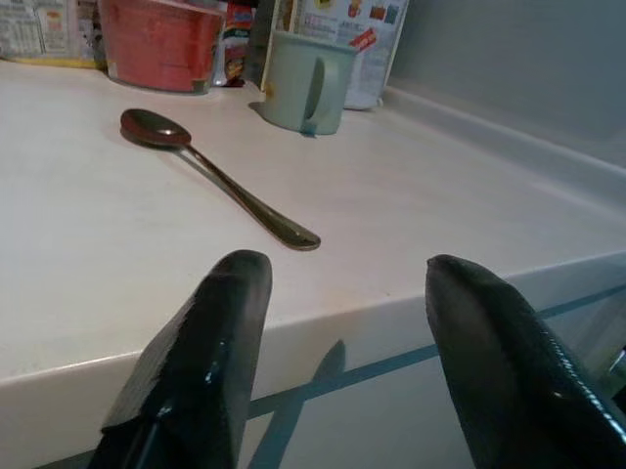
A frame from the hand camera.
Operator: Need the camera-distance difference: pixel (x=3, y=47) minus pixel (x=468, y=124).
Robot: -3.9 inches
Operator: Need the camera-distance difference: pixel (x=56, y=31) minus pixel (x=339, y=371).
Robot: 9.6 inches
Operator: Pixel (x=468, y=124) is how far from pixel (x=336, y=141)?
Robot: 8.1 inches
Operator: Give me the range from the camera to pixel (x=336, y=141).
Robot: 14.5 inches
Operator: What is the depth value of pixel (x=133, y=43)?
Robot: 15.0 inches
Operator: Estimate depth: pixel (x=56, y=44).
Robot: 16.1 inches
